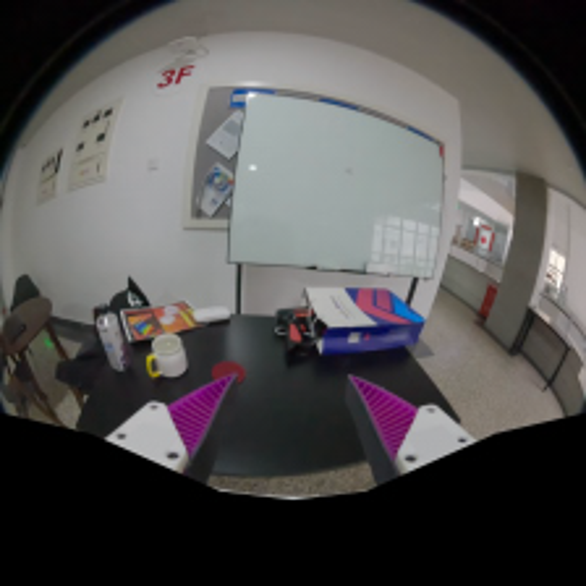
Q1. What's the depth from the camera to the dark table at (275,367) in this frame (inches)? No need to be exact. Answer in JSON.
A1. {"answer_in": 24}

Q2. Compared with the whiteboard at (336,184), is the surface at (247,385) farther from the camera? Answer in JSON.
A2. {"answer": false}

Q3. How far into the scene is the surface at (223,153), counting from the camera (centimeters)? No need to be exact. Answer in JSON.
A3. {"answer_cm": 117}

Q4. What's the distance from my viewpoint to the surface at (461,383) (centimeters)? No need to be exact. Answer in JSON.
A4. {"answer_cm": 157}

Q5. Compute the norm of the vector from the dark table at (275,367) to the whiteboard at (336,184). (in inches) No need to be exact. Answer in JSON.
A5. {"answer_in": 34}

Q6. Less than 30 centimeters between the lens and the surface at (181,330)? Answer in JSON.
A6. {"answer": false}

